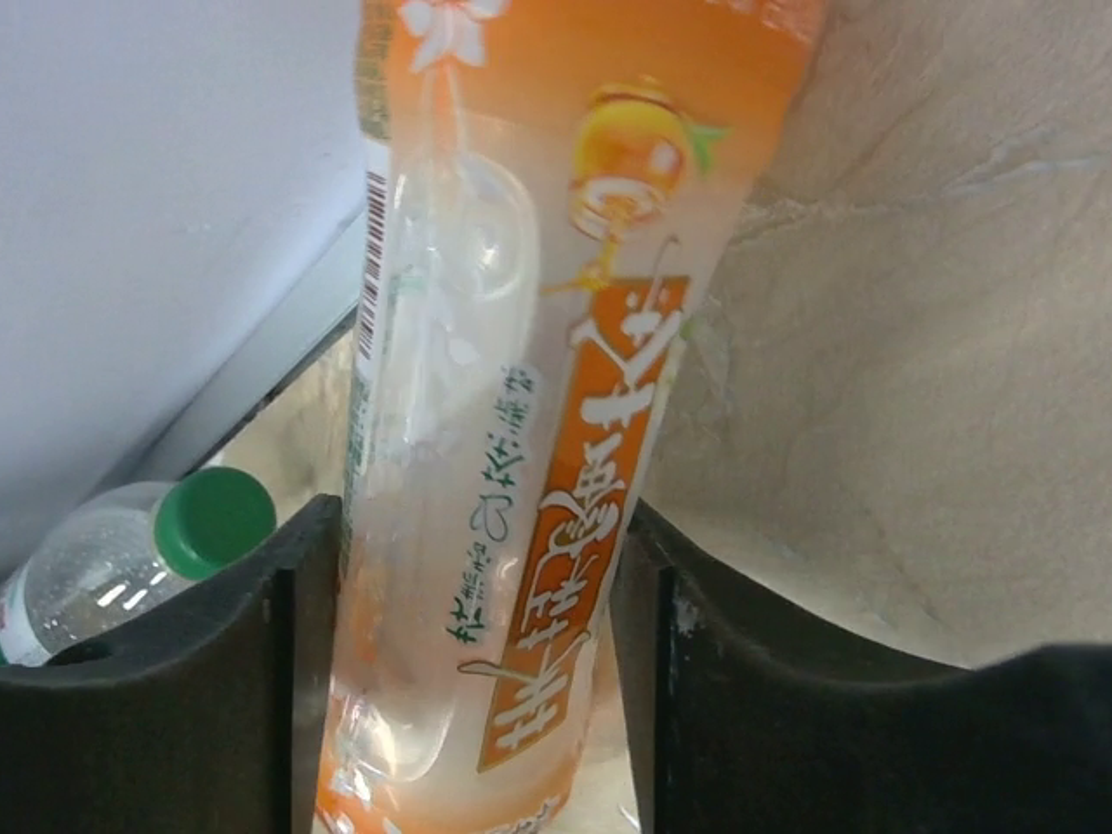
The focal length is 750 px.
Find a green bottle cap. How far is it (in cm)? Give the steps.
Pixel: (218, 513)
Endpoints: (158, 550), (262, 487)
Apparent size = √((262 - 158)² + (550 - 487)²) = 122 px
Actual size ≈ 3.2 cm
Distance = focal length × actual size / apparent size = 750 × 3.2 / 122 = 19.7 cm
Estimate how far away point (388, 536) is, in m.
0.111
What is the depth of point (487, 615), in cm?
11.0
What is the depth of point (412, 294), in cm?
9.7
